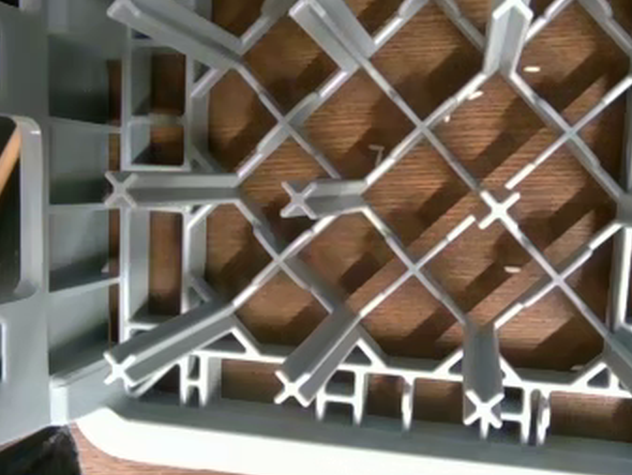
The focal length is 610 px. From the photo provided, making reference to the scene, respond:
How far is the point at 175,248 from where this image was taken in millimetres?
277

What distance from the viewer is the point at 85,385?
24.4 cm

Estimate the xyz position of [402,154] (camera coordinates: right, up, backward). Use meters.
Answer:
(0.035, 0.033, -0.242)

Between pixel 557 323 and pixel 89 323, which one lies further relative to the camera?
pixel 89 323

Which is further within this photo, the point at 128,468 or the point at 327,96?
the point at 128,468

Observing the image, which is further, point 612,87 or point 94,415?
point 94,415

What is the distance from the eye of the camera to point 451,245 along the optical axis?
248mm

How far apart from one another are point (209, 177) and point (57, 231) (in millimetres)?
60

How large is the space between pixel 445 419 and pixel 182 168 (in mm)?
151

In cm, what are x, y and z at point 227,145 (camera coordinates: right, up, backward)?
(-3.7, 4.0, -26.8)

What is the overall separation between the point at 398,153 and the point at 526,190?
54mm

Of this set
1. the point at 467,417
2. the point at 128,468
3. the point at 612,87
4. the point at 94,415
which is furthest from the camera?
the point at 128,468

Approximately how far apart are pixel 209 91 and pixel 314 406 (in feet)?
0.465

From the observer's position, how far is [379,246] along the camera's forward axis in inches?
10.07

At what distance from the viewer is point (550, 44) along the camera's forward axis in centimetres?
23.1

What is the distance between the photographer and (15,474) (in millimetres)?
81

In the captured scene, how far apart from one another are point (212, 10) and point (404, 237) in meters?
0.126

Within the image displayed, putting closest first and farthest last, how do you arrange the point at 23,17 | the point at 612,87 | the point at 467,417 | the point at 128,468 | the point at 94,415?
the point at 467,417 → the point at 23,17 → the point at 612,87 → the point at 94,415 → the point at 128,468

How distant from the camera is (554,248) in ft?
0.781

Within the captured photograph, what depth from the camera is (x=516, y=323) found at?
24.3 centimetres

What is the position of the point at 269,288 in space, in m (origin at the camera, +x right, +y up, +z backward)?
(-0.020, -0.022, -0.269)

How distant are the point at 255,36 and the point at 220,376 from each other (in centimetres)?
14.6

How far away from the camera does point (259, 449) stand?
9.61 inches
